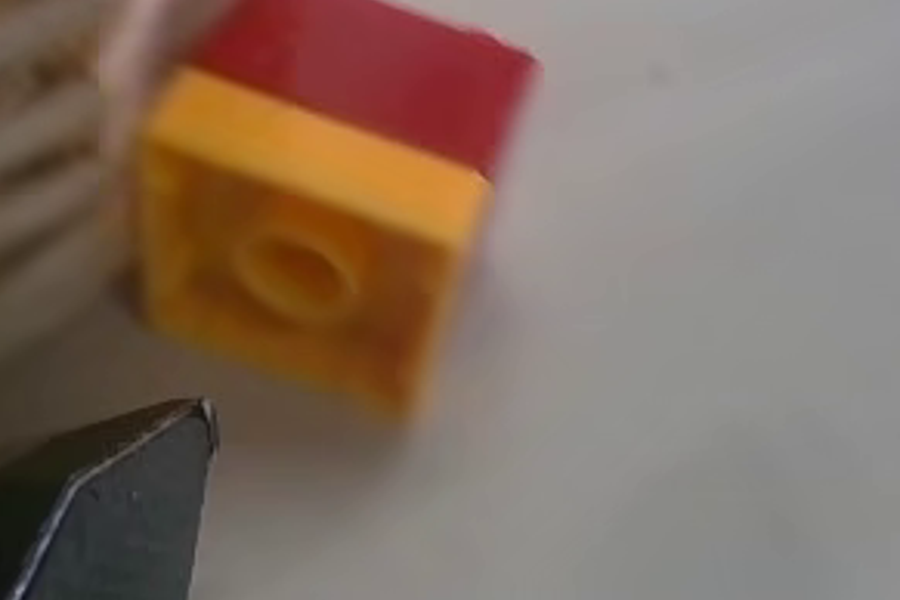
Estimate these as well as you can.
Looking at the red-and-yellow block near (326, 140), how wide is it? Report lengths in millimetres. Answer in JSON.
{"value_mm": 31}
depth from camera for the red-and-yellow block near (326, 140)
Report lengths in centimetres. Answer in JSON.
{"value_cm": 11.5}
